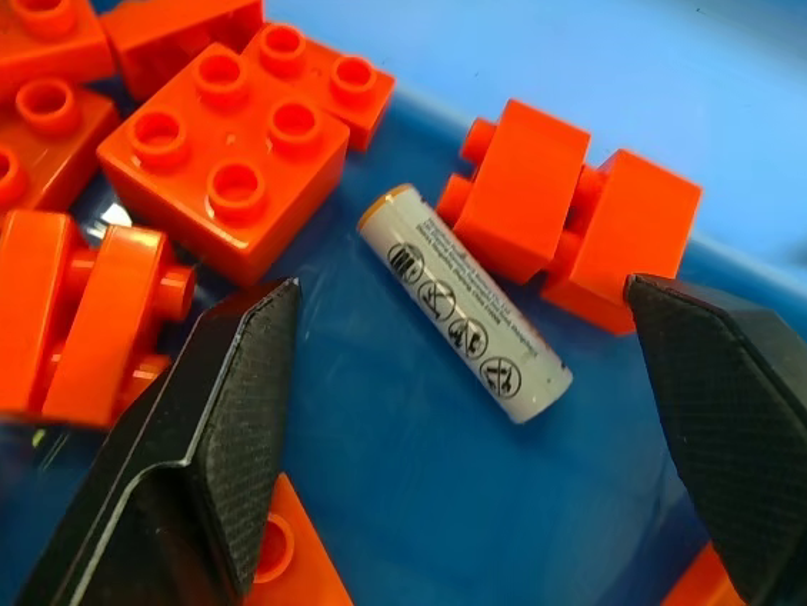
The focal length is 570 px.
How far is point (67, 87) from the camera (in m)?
0.10
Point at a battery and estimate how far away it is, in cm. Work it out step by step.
Location: (463, 302)
Edge pixels: (380, 199), (549, 406)
Span in the image = sqrt((549 - 380)^2 + (406 - 199)^2) = 267 px
Real span ≈ 4.8 cm
Distance = focal length * real span / span in the image = 570 * 4.8 / 267 = 10.2 cm
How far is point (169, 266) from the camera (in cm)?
9.5
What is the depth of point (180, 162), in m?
0.09
